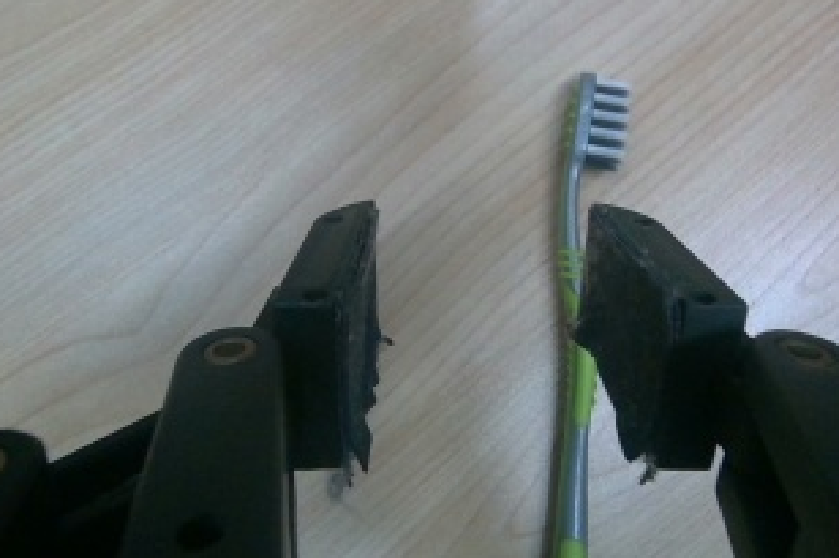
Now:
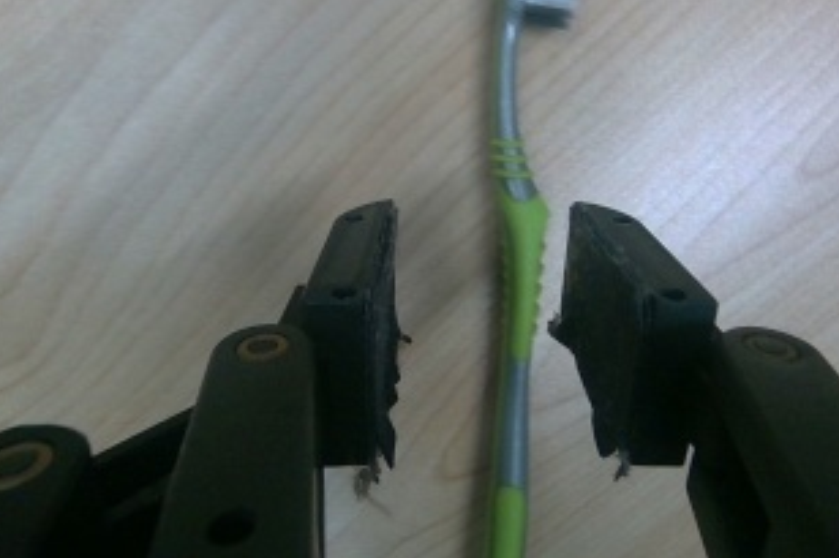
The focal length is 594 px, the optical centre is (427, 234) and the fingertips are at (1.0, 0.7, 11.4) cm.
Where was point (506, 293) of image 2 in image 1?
[569, 370]
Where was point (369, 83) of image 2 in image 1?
[465, 203]
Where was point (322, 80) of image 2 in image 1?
[430, 200]
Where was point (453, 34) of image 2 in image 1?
[531, 170]
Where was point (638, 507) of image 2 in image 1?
out of view
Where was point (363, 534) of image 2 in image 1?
out of view
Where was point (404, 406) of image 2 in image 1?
[474, 466]
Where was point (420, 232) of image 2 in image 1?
[500, 321]
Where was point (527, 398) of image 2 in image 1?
[586, 462]
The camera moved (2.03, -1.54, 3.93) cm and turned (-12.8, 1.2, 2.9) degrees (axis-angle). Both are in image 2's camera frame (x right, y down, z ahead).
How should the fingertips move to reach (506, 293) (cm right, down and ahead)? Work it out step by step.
In image 1: (569, 370)
Lens distortion: small
Without the rotation = (569, 370) rotated by (12.8, -1.2, -2.9) degrees = (556, 228)
Parallax in y = 228 − 293 = -65 px
Pixels from centre = 228 − 234 = -6 px
Depth = (focal length × move down − pixels from centre × move ahead) / parallax = (594 × (-1.54) − (-6) × 3.93) / (-65) = (-914.76 − (-23.58)) / (-65) = -891.18 / (-65) = 13.7 cm
Right of the camera = (x − centre x) × depth / focal length = (506 − 427) × 13.7 / 594 = 1.8 cm
Down from the camera = (y − centre y) × depth / focal length = (293 − 234) × 13.7 / 594 = 1.4 cm
Offset = (right, down, depth) − fingertips = (1.8, 1.4, 13.7) − (1.0, 0.7, 11.4) = (0.8, 0.7, 2.3) cm
Would the fingertips close on that exact spot? no
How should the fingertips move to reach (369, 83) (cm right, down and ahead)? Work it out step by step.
In image 1: (465, 203)
Lens distortion: small
Without the rotation = (465, 203) rotated by (12.8, -1.2, -2.9) degrees = (449, 65)
Parallax in x = 449 − 369 = 80 px
Pixels from centre = 449 − 427 = 22 px
Depth = (focal length × move right − pixels from centre × move ahead) / parallax = (594 × 2.03 − 22 × 3.93) / 80 = (1205.82 − 86.46) / 80 = 1119.36 / 80 = 14.0 cm
Right of the camera = (x − centre x) × depth / focal length = (369 − 427) × 14.0 / 594 = -1.4 cm
Down from the camera = (y − centre y) × depth / focal length = (83 − 234) × 14.0 / 594 = -3.6 cm
Offset = (right, down, depth) − fingertips = (-1.4, -3.6, 14.0) − (1.0, 0.7, 11.4) = (-2.4, -4.3, 2.6) cm
Would the fingertips close on that exact spot? no
